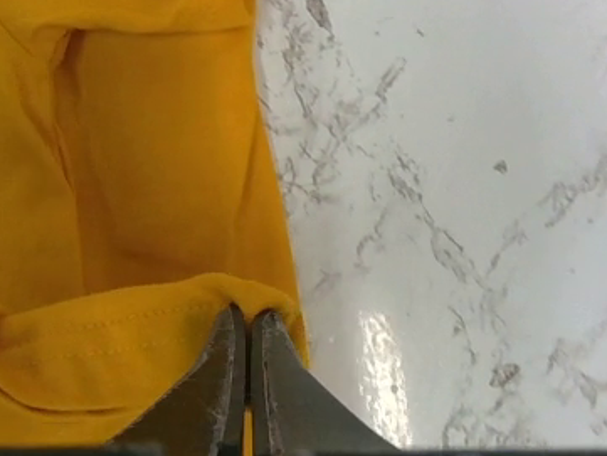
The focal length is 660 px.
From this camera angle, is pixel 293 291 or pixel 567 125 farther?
pixel 567 125

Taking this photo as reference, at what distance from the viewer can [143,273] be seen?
24.3 centimetres

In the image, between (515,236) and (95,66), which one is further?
(515,236)

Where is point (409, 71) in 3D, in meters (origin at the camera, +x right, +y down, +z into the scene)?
(0.042, -0.063, 0.267)

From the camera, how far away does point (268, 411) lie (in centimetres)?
9.0

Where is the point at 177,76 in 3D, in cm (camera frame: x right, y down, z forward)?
(-4.7, -5.7, 24.4)

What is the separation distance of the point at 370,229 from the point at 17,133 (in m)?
0.139

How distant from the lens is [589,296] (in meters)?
0.267

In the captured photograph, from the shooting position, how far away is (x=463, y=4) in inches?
10.62

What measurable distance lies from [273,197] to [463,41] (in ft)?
0.330

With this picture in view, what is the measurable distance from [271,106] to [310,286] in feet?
0.240

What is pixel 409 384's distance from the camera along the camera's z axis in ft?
0.856

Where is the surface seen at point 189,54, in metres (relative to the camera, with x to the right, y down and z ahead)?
(-0.043, -0.065, 0.245)

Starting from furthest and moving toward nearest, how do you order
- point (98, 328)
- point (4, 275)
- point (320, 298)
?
point (320, 298) → point (4, 275) → point (98, 328)

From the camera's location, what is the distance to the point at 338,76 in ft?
0.870

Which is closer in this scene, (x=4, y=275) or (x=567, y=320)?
(x=4, y=275)

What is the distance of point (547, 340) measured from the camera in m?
0.265

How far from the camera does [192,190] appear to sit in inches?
9.48

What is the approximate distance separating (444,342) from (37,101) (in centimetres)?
18.1

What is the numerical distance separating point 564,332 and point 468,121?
9.2 centimetres

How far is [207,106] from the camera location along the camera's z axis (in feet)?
0.800

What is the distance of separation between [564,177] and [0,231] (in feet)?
0.715

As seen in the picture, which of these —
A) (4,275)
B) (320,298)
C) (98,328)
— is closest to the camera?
(98,328)
